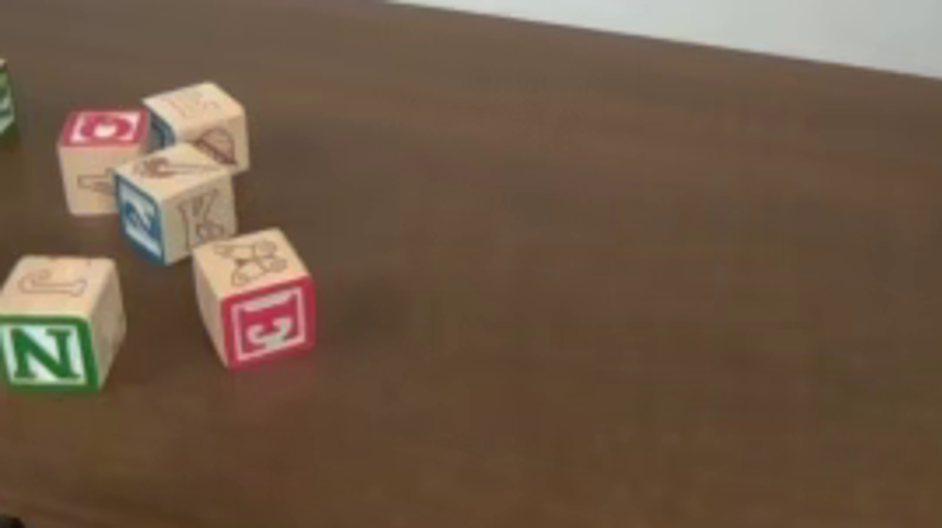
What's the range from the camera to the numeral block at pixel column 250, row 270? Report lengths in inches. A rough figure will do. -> 14 in, roughly.
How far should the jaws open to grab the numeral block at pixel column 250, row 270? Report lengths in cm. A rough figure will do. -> About 4 cm, judging by the image.
